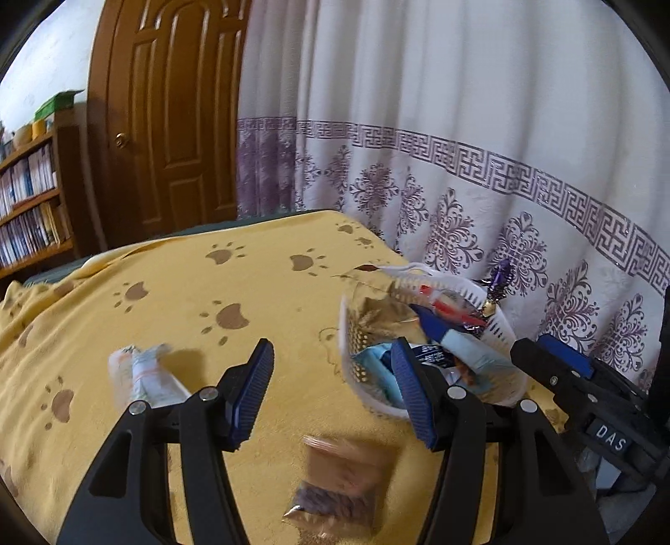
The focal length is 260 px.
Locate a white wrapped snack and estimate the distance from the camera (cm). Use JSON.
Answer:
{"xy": [147, 377], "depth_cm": 16.7}

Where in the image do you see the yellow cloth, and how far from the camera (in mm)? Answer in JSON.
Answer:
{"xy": [189, 294], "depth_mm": 302}

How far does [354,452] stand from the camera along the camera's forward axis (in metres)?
0.174

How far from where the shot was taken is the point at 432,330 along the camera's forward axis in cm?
20.9

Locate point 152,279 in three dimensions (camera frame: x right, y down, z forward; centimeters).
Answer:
(-26.7, 0.5, 31.4)

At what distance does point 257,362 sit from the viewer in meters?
0.091

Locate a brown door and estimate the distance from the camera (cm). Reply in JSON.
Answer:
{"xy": [168, 126], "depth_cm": 86.1}

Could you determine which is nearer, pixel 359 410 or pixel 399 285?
pixel 359 410

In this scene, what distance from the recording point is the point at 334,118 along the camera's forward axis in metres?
0.583

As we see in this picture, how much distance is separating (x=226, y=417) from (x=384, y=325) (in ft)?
0.536

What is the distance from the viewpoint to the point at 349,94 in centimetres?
55.1

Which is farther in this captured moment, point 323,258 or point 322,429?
point 323,258

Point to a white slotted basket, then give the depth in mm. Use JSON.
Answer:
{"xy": [498, 319], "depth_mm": 219}

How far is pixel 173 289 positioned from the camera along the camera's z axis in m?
0.304

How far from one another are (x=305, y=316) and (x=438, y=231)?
9.39 inches

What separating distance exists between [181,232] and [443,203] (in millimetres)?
460

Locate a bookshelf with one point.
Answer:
(29, 201)

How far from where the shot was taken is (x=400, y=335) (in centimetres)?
20.9

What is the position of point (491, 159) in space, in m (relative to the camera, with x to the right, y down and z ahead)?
(0.201, -0.149, 0.257)

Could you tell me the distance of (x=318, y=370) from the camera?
24.0cm

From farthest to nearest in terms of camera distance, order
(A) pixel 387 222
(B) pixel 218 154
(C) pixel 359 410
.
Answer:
(B) pixel 218 154 > (A) pixel 387 222 > (C) pixel 359 410

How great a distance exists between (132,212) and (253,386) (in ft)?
4.487
